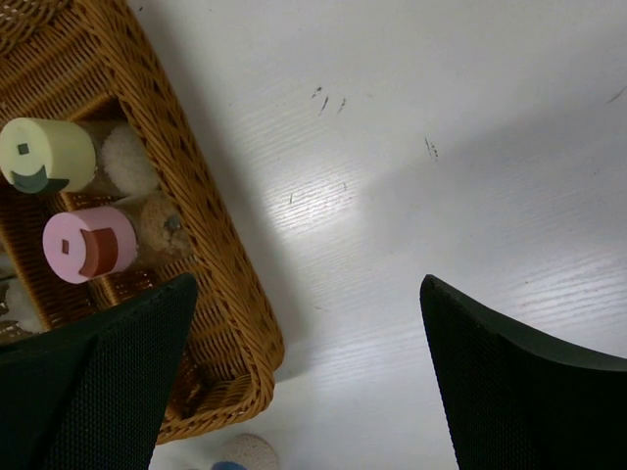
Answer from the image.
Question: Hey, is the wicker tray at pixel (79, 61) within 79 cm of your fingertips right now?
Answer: yes

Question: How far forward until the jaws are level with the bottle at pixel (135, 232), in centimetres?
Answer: 8.8 cm

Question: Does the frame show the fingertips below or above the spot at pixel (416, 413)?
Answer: above

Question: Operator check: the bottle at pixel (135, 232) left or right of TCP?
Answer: left

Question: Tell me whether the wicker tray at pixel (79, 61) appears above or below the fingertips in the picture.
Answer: above

